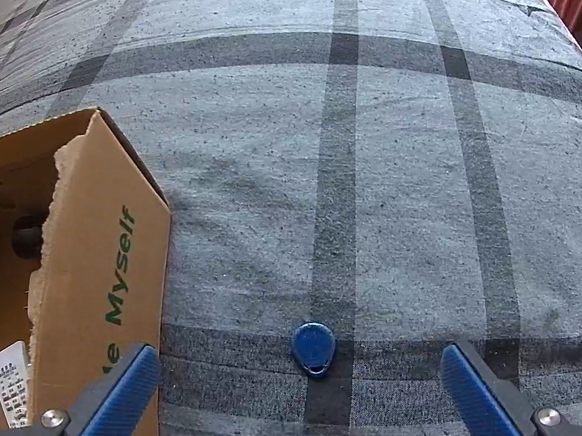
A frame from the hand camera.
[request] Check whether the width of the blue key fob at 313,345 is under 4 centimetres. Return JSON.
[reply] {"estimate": true}
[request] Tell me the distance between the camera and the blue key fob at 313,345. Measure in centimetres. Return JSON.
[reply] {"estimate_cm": 20}
